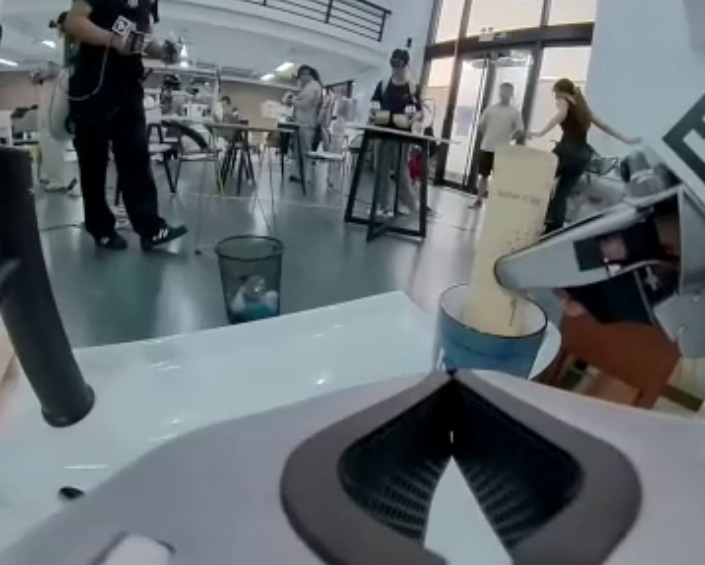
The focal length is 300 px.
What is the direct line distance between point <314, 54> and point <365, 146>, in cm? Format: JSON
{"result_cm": 462.3}

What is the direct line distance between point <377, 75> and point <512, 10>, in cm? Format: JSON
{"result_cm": 315.4}

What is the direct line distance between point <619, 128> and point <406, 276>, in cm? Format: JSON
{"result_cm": 286.9}

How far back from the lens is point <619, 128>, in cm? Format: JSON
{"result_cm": 196.9}

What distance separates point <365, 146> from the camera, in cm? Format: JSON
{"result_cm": 204.4}

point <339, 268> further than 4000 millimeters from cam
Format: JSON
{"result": false}

